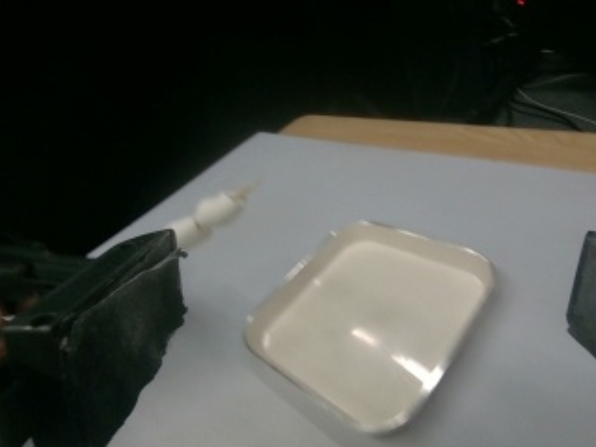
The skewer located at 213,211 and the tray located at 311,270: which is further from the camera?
The tray.
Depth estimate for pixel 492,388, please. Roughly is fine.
23 centimetres.
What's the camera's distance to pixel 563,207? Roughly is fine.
31 centimetres.
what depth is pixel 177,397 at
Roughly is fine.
31 centimetres.
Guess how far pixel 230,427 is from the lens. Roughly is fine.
27 centimetres.
